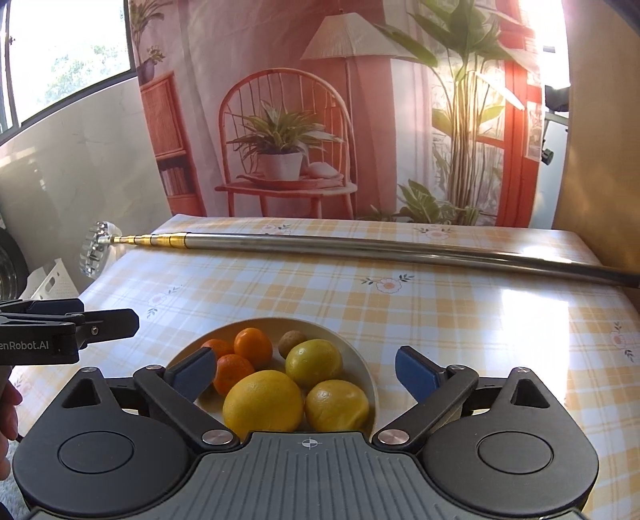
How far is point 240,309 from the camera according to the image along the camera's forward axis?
36.5 centimetres

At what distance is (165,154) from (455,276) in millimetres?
1009

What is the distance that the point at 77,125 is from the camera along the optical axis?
899mm

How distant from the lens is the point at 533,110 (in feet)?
1.532

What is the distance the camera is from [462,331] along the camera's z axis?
0.287 metres

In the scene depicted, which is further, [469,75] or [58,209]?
[58,209]

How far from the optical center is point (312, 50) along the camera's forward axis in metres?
0.588

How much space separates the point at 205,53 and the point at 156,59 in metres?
0.220

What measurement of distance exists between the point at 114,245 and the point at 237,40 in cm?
63.7

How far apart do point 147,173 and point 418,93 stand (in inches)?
45.44

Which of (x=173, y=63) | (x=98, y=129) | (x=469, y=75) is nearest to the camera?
(x=469, y=75)

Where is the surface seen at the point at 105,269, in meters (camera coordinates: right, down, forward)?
(-0.507, -0.030, 0.637)

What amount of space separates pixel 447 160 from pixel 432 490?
0.766 meters

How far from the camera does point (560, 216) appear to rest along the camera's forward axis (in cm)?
46.0

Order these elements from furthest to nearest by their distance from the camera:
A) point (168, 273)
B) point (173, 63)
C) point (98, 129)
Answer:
point (98, 129) > point (173, 63) > point (168, 273)

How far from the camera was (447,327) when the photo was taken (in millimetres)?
295

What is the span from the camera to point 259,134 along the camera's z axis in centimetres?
78.5

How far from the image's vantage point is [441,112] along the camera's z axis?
58.1 centimetres

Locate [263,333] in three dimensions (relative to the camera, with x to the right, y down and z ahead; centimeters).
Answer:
(-3.9, 4.8, 27.0)

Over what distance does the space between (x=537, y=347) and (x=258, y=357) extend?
28.9 cm

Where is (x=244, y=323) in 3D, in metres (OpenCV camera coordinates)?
(-0.063, 0.044, 0.302)

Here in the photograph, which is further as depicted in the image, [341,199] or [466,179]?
[341,199]

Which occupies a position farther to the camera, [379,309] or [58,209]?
[58,209]
